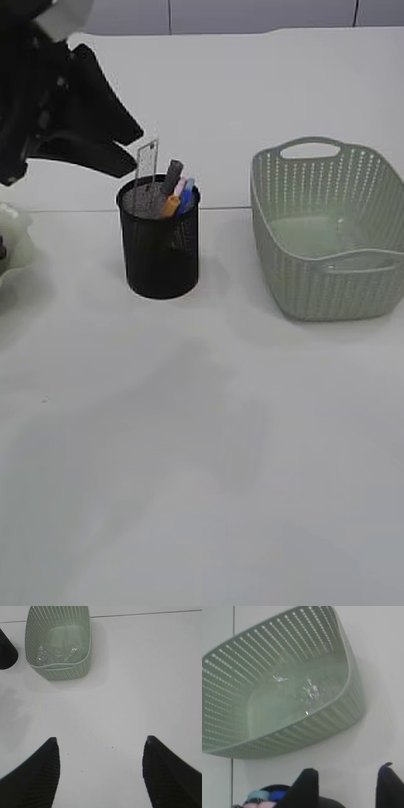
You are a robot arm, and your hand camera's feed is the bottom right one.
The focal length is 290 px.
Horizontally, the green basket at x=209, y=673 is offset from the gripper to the left.
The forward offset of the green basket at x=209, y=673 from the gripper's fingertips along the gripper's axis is 299 millimeters.
